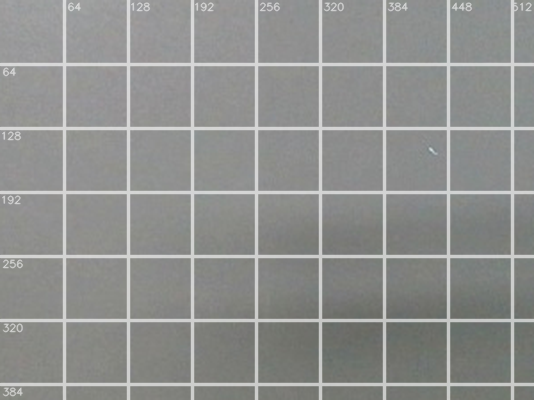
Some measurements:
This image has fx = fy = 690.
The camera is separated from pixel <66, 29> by 52 centimeters.
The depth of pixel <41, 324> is 56 centimeters.
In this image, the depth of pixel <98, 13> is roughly 52 centimeters.
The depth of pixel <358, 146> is 56 centimeters.
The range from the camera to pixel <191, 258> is 57 centimeters.
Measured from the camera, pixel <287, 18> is 54 centimeters away.
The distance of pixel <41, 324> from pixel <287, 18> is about 32 centimeters.
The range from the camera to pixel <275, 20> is 54 centimeters.
